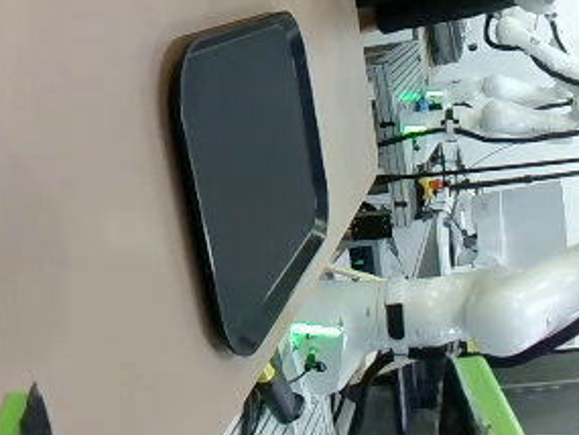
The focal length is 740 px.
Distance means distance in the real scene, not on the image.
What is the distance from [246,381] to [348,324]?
521 mm

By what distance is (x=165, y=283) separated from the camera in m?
0.500

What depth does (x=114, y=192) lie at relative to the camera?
1.458ft

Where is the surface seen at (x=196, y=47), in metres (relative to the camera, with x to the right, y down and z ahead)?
(-0.070, -0.126, 0.537)

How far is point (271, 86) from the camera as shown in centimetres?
73.4

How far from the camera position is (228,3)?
0.644 meters

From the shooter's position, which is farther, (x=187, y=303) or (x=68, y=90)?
(x=187, y=303)

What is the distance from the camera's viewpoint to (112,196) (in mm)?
444

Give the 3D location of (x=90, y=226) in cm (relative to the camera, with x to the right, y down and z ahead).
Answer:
(-11.5, 0.7, 41.7)

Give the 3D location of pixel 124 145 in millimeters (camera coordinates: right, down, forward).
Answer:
(-105, -45, 460)

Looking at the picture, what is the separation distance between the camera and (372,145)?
1.222 m

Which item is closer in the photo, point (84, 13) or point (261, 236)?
point (84, 13)

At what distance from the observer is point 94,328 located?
1.358ft

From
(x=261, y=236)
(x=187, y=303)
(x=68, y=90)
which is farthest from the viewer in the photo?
(x=261, y=236)

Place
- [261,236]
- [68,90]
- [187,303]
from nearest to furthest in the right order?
[68,90], [187,303], [261,236]

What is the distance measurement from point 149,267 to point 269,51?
33.0 centimetres

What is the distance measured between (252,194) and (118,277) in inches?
9.36

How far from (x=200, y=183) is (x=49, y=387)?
0.226 m

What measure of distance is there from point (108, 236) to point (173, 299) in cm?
9.3

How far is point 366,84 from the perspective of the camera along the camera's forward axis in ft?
3.985

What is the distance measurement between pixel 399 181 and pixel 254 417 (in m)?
1.793

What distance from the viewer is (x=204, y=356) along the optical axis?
1.821 ft

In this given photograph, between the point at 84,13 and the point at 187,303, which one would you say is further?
the point at 187,303
